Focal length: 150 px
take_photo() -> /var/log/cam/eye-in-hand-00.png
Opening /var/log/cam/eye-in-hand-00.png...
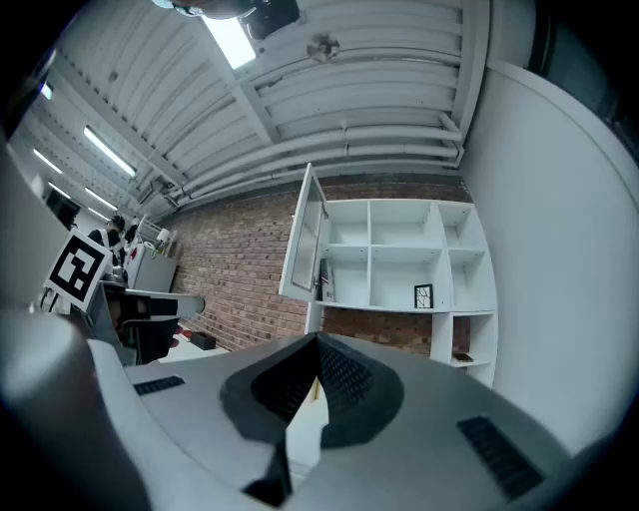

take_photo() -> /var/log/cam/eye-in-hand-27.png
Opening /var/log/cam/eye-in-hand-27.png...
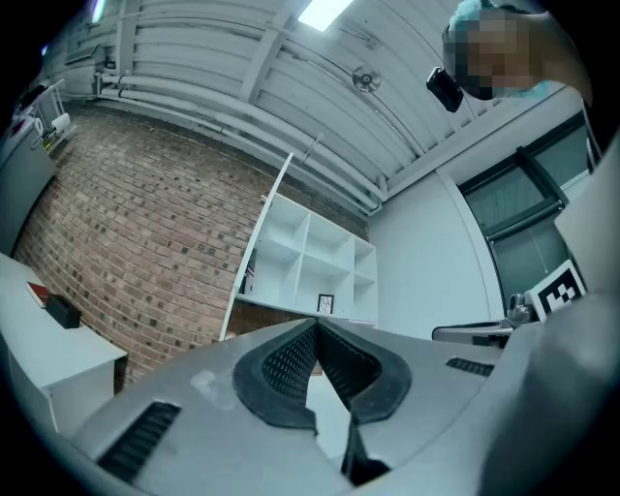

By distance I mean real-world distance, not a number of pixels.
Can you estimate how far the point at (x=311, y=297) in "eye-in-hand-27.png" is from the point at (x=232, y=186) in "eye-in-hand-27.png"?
Approx. 106.0 centimetres
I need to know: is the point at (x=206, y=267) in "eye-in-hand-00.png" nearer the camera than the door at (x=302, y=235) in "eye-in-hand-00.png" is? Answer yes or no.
No
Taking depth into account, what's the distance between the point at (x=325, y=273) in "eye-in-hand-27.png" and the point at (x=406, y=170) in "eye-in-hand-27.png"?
Approx. 157.6 centimetres
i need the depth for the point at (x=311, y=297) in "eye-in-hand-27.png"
Approx. 101.4 centimetres
